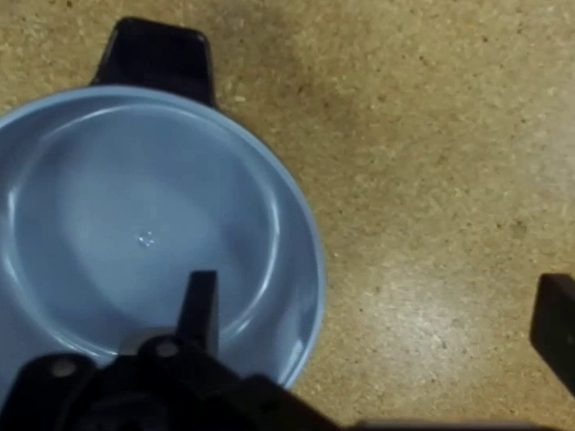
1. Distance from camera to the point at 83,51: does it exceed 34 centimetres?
Nope.
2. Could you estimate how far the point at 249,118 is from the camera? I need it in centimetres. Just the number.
22.0
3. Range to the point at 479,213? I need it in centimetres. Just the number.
24.3
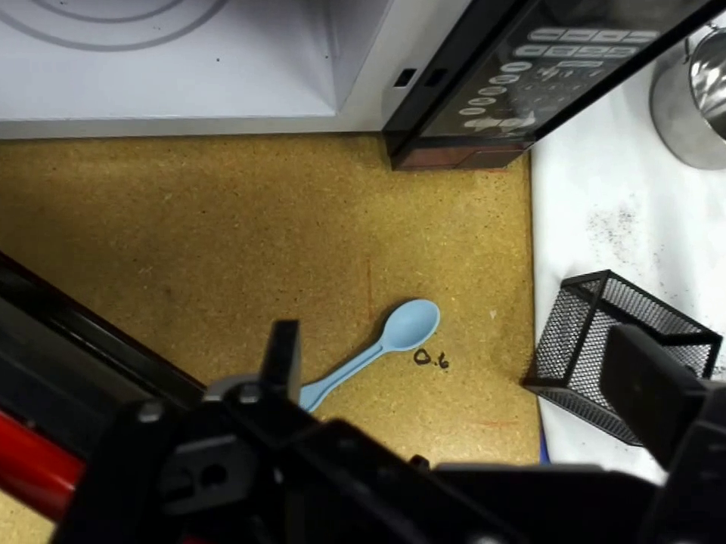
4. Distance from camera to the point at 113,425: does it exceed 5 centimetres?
Yep.
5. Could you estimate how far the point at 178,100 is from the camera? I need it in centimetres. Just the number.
35.4
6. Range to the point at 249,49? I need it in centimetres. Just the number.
37.1
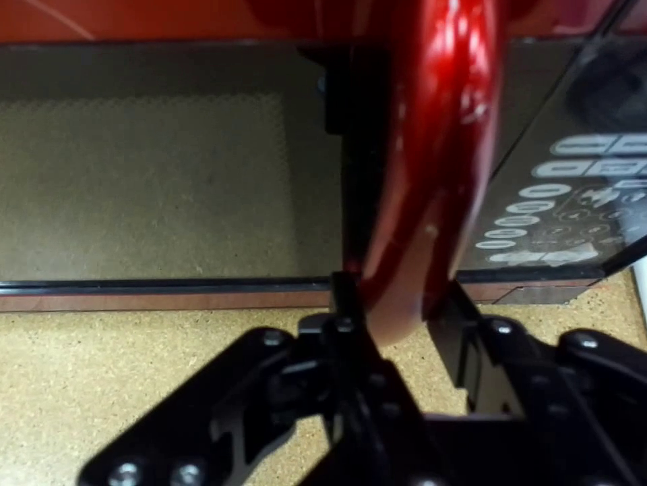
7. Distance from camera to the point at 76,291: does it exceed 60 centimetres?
Nope.
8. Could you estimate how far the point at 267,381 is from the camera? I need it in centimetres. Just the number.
10.9
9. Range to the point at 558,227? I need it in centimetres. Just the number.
22.6
